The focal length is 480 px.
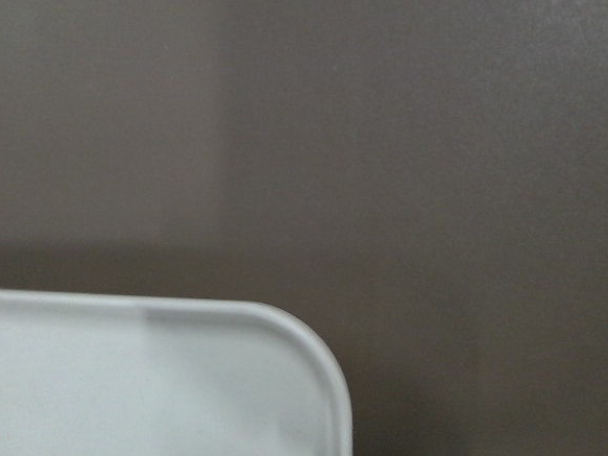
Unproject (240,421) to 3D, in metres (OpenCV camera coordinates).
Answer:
(-0.022, 0.066, 0.165)

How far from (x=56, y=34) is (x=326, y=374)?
0.18 meters

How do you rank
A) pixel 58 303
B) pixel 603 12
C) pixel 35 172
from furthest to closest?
pixel 35 172
pixel 58 303
pixel 603 12

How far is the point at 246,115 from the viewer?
0.607ft

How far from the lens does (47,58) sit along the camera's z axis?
210mm

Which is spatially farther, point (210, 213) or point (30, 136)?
point (30, 136)

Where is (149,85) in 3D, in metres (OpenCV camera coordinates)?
(-0.063, -0.058, 0.196)

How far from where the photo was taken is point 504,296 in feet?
0.53

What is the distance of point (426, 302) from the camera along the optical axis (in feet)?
0.55

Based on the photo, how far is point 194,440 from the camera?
16.7 centimetres

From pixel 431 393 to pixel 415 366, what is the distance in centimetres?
1.0

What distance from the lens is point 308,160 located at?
178mm

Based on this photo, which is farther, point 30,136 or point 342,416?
point 30,136

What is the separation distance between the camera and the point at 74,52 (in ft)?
0.68

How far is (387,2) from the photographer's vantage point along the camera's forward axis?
171 millimetres

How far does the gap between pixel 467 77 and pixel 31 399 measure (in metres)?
0.19

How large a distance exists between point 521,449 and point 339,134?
12.4cm

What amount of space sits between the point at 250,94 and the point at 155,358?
0.339ft

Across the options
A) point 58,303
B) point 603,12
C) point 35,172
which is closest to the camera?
point 603,12

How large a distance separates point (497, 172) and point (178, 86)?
0.12 m

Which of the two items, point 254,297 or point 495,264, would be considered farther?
point 254,297

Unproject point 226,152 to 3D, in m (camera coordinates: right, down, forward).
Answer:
(-0.030, -0.029, 0.187)

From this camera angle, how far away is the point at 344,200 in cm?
17.5
